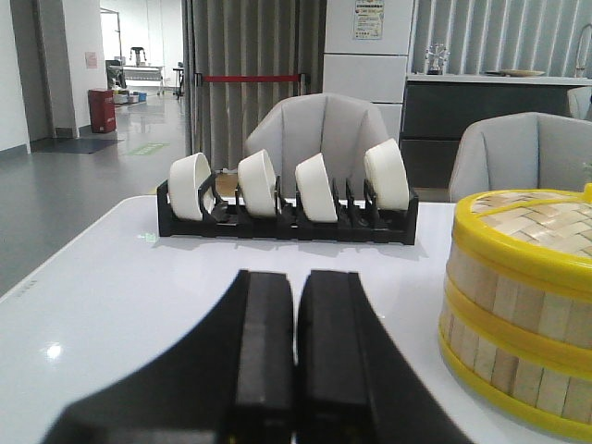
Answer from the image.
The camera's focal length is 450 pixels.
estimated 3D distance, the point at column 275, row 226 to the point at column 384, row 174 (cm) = 18.7
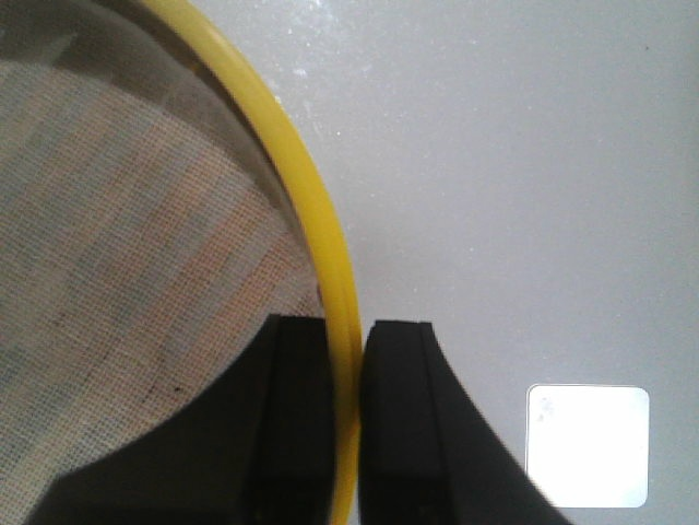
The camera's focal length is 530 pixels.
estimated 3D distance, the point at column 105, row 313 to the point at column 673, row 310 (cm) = 17.3
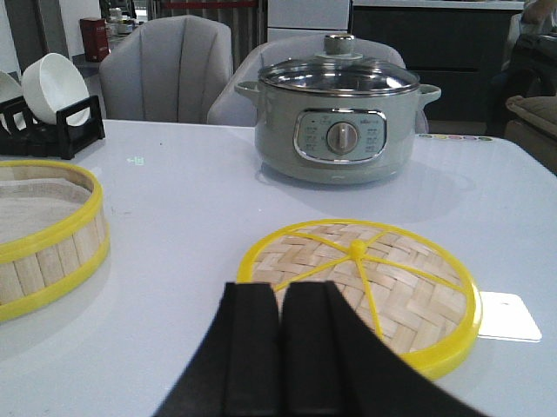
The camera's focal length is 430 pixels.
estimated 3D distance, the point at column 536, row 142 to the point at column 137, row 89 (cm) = 137.0
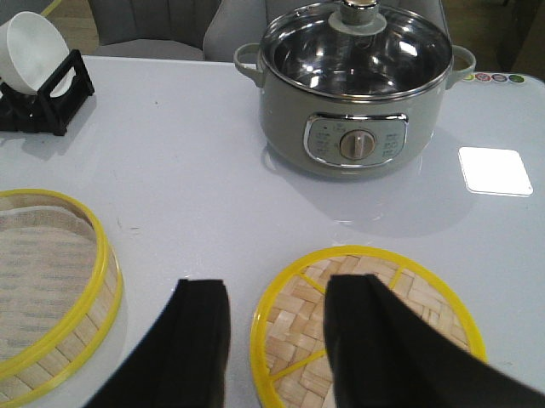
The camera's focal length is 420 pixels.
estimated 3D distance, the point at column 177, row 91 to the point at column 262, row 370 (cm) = 49.9
